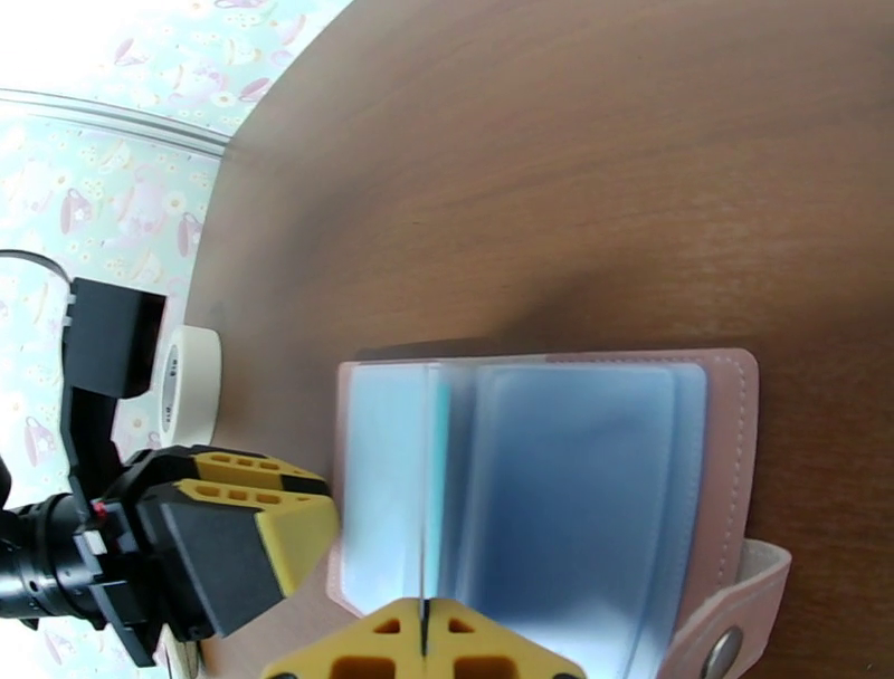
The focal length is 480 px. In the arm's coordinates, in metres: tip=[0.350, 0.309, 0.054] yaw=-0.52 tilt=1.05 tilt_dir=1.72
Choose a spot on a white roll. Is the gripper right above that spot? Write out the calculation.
White roll: pixel (190, 385)
Where the gripper would land: (525, 587)
Error right in the picture ≈ -0.306 m
Error up in the picture ≈ 0.104 m
Picture right, in the arm's axes = (cos(yaw), sin(yaw)) = (cos(-0.52), sin(-0.52)) = (0.868, -0.497)
Picture up, in the arm's axes = (-sin(yaw), cos(yaw)) = (0.497, 0.868)
Move = error right * picture right + error up * picture up = -0.306 * (0.868, -0.497) + 0.104 * (0.497, 0.868) = (-0.214, 0.242) m
New position = tip + move = (0.350, 0.309) + (-0.214, 0.242) = (0.136, 0.551) m
Length of the move = sqrt((-0.214)^2 + 0.242^2) = 0.323 m
Lined up (within 0.02 m)? 0.323 >= 0.02, so no
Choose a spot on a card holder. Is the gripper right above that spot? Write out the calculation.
Card holder: pixel (588, 550)
Where the gripper would land: (525, 587)
Error right in the picture ≈ 0.019 m
Error up in the picture ≈ 0.011 m
Picture right, in the arm's axes = (cos(yaw), sin(yaw)) = (cos(-0.52), sin(-0.52)) = (0.868, -0.497)
Picture up, in the arm's axes = (-sin(yaw), cos(yaw)) = (0.497, 0.868)
Move = error right * picture right + error up * picture up = 0.019 * (0.868, -0.497) + 0.011 * (0.497, 0.868) = (0.022, 0.000) m
New position = tip + move = (0.350, 0.309) + (0.022, 0.000) = (0.372, 0.309) m
Length of the move = sqrt(0.022^2 + 0.000^2) = 0.022 m
Lined up (within 0.02 m)? 0.022 >= 0.02, so no
